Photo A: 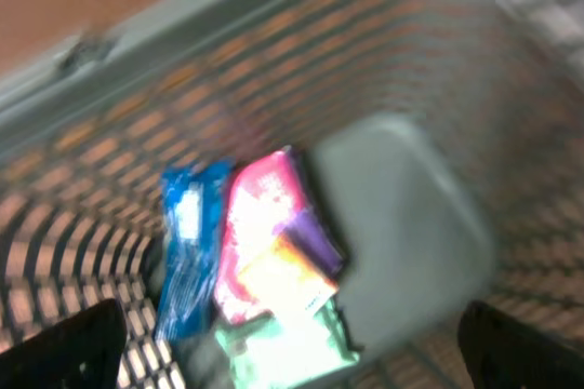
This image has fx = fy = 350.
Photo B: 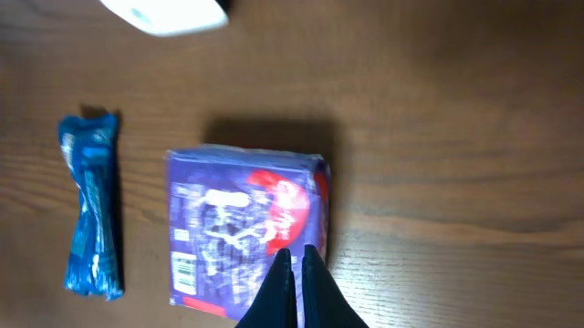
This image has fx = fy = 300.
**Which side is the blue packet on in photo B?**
Left

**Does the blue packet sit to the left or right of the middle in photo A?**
Left

